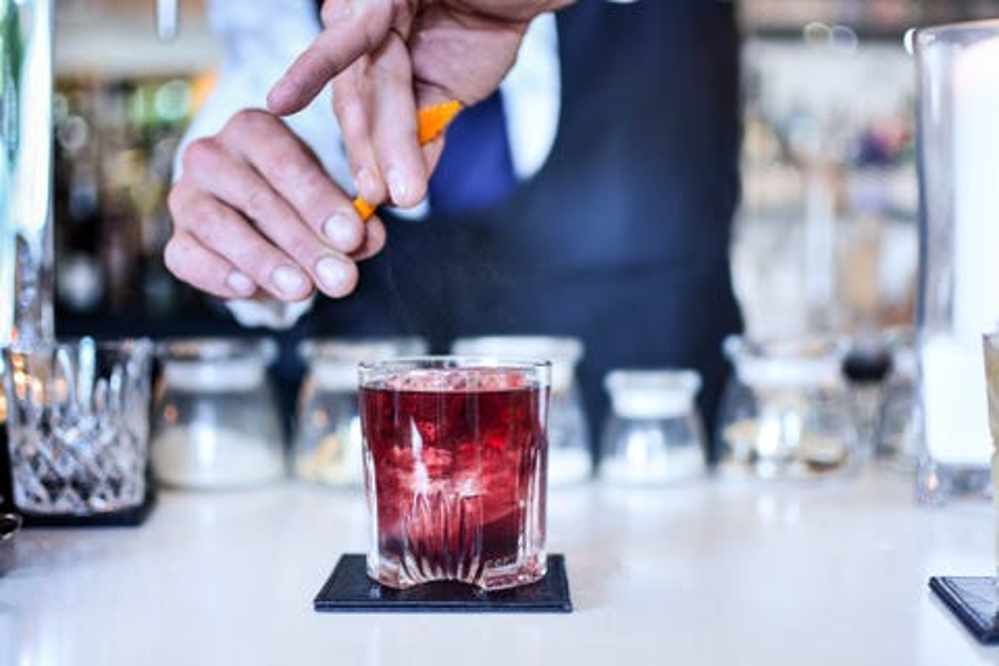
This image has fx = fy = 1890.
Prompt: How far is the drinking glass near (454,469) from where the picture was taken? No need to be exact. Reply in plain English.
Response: Seen from the camera, the drinking glass near (454,469) lies at a depth of 78 cm.

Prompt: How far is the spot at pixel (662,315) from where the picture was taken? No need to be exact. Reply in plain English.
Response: Seen from the camera, the spot at pixel (662,315) lies at a depth of 135 cm.

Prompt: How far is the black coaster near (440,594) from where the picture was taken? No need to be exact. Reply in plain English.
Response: Seen from the camera, the black coaster near (440,594) lies at a depth of 77 cm.

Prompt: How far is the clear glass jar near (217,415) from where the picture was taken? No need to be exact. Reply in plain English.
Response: Seen from the camera, the clear glass jar near (217,415) lies at a depth of 106 cm.

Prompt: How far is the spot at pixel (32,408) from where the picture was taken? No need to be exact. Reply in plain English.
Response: Seen from the camera, the spot at pixel (32,408) lies at a depth of 94 cm.

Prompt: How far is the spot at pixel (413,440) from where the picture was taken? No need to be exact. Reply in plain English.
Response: Seen from the camera, the spot at pixel (413,440) lies at a depth of 78 cm.

